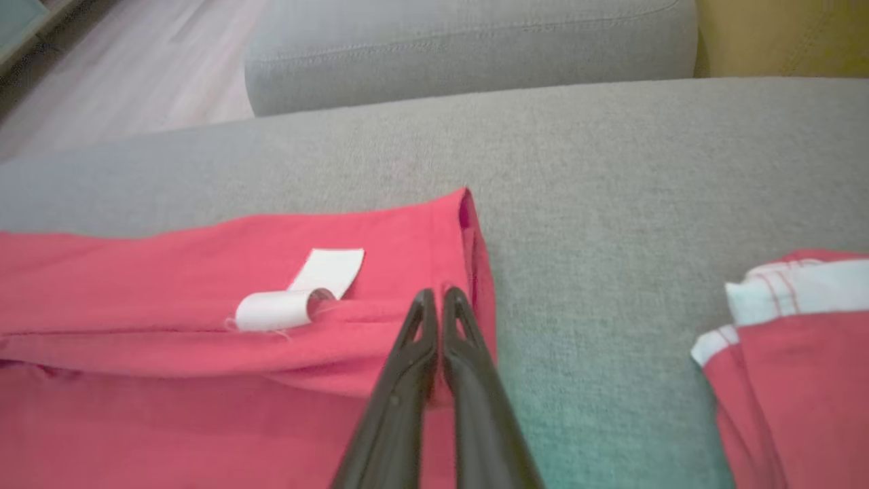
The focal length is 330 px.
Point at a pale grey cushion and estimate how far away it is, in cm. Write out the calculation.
Pixel: (342, 51)
Edges: (246, 59), (695, 19)
Size in the image = sqrt((695 - 246)^2 + (59 - 19)^2) = 451 px
Real size: about 51.0 cm
Distance = focal length * real size / size in the image = 330 * 51.0 / 451 = 37.3 cm
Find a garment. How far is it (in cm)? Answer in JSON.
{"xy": [158, 399], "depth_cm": 14.5}
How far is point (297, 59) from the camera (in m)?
0.39
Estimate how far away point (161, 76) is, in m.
1.17
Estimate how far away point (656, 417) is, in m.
0.12
